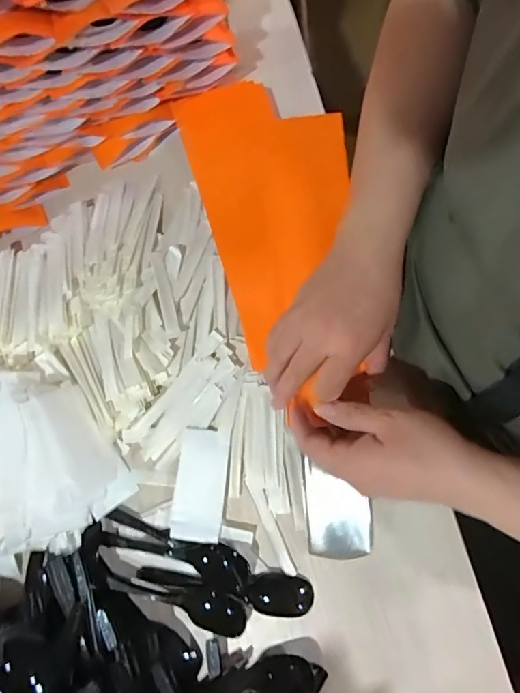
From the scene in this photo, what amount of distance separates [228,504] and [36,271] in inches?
11.05

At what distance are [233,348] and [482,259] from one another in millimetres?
235

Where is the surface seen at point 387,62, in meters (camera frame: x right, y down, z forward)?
(0.093, -0.206, 0.317)

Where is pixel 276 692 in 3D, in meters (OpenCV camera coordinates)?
(0.014, 0.285, 0.371)

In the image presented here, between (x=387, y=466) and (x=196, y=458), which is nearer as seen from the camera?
(x=387, y=466)

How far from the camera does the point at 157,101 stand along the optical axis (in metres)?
0.445

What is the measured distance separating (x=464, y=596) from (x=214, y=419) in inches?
9.96

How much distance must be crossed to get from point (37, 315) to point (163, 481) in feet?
0.630

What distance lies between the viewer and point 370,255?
0.333m

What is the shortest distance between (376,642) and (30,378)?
0.376 meters

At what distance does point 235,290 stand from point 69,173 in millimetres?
226

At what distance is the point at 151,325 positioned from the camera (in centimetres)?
42.2

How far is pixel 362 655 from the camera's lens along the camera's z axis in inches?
14.63

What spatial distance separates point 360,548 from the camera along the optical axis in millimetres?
383

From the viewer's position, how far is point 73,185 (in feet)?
1.603

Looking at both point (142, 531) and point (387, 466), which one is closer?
point (387, 466)

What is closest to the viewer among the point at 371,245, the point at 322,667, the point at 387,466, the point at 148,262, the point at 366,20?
the point at 387,466

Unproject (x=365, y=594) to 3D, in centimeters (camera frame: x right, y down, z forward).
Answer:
(9.0, 21.1, 37.8)

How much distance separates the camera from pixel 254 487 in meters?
0.404

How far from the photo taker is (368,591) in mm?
377

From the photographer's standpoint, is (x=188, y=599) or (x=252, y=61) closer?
(x=188, y=599)

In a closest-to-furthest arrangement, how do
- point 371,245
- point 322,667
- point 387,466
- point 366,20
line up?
point 387,466 < point 371,245 < point 322,667 < point 366,20

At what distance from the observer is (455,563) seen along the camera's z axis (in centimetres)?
35.8
